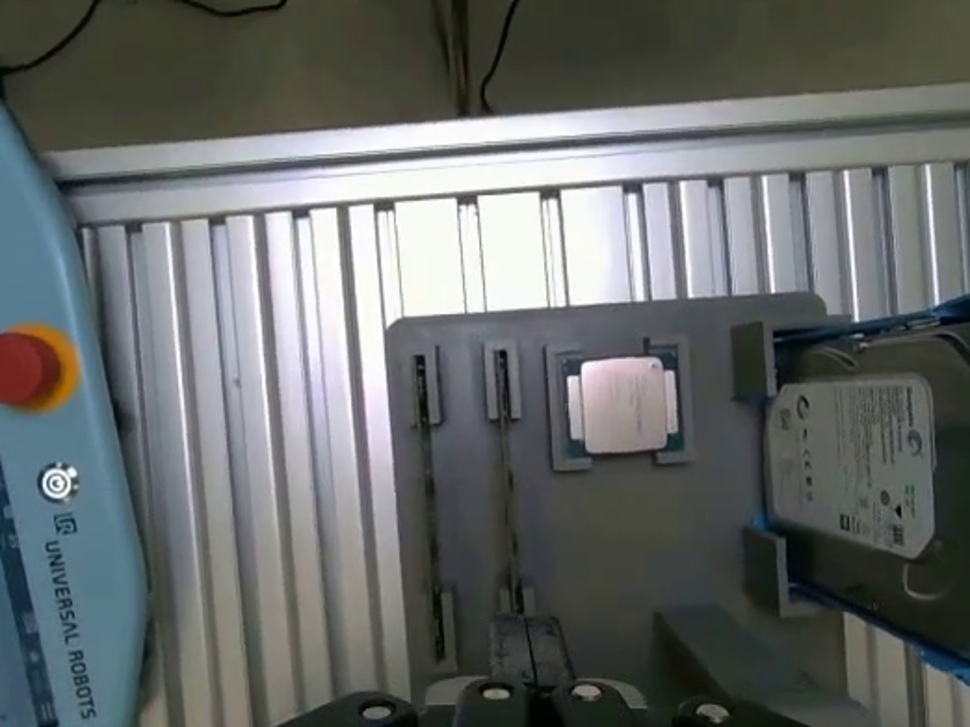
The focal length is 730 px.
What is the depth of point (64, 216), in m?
0.310
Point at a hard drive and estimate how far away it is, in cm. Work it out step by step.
Pixel: (918, 514)
Endpoints: (915, 326), (915, 638)
Size in pixels = 638 - 326 = 312 px
Real size ≈ 10.1 cm
Depth = focal length · real size / size in pixels = 730 · 10.1 / 312 = 23.6 cm
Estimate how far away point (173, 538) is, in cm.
34.7
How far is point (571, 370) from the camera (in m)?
0.332
